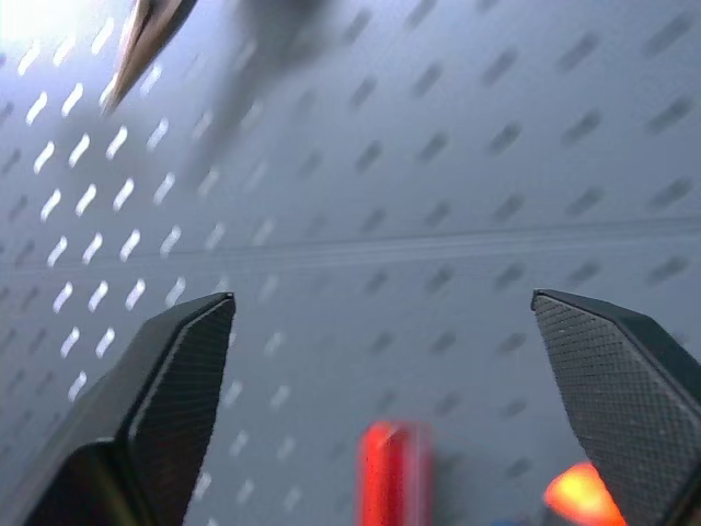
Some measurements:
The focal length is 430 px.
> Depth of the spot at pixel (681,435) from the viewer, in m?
0.061 meters.
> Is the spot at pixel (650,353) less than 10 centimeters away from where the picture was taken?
Yes.
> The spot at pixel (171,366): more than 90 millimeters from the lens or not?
No.
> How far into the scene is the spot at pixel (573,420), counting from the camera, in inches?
3.5 inches.
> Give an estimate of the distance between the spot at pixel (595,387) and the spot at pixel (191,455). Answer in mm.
73 millimeters.
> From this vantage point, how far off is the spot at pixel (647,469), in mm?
65 millimeters.
